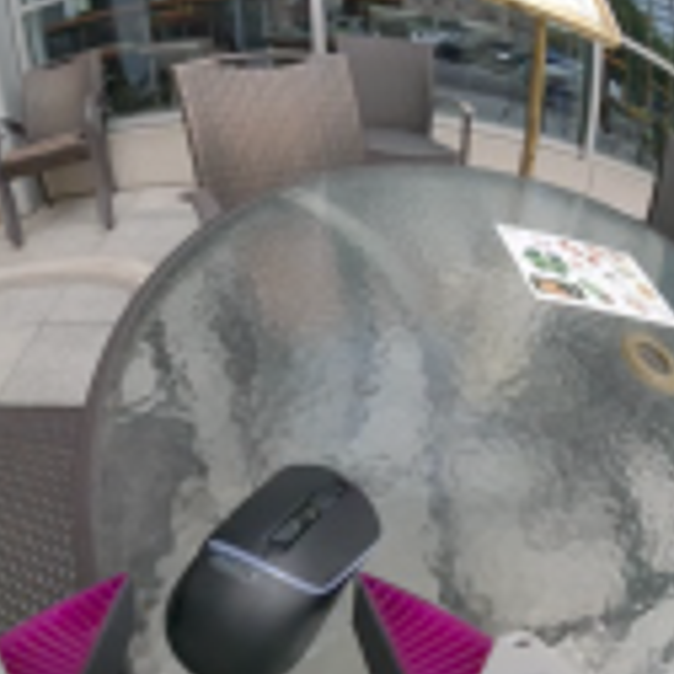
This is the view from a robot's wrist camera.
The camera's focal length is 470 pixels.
What is the depth value of the point at (414, 564)?
Answer:
21.3 cm.
How far off is the point at (323, 29) from whoever took this picture?
Answer:
214.2 cm.
I want to know how far the point at (361, 13) is from the point at (312, 665).
Answer:
287.1 cm.
